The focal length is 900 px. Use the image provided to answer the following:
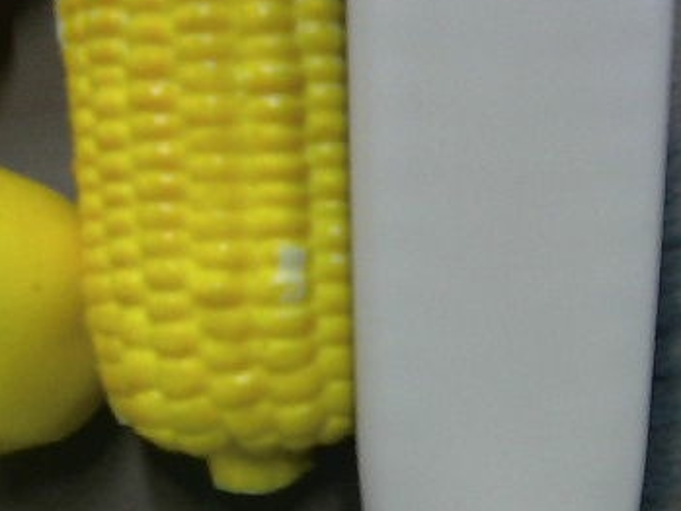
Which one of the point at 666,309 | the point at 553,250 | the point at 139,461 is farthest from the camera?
the point at 139,461

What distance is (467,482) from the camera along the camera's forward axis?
0.360ft

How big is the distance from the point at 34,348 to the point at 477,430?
0.075m

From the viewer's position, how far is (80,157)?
143mm

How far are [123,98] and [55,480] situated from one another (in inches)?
3.59

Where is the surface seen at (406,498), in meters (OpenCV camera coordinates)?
(0.008, 0.031, 0.112)

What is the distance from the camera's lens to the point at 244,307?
0.433 ft

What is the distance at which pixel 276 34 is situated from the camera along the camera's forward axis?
0.427ft

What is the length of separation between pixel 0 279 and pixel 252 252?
0.041 m

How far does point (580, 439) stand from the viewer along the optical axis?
0.352 ft

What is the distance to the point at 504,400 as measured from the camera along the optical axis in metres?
0.108

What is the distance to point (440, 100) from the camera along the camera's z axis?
0.351 ft

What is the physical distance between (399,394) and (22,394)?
0.069 meters

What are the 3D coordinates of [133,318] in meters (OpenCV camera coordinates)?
(-0.031, 0.010, 0.137)

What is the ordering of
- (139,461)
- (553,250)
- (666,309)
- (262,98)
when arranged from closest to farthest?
(553,250) < (262,98) < (666,309) < (139,461)

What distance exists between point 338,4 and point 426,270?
0.046 metres

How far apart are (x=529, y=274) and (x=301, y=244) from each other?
38 mm

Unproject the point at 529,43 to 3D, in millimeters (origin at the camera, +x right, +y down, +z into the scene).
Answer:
(22, -25, 105)

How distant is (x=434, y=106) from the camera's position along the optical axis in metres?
0.107

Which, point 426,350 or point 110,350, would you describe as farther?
point 110,350

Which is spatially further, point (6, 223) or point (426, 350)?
point (6, 223)

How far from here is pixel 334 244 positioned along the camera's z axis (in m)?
0.133
